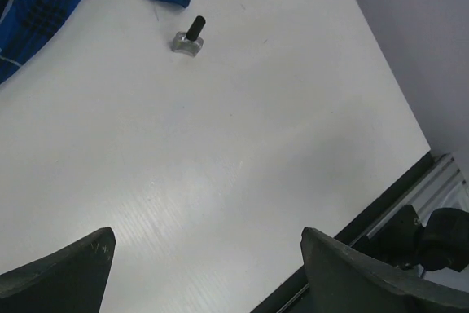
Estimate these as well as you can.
Depth-wise, along the approach, the small bottle lies in front of the fingers by 0.368 meters.
Laterally, the small bottle lies away from the gripper tips by 0.031 meters left.
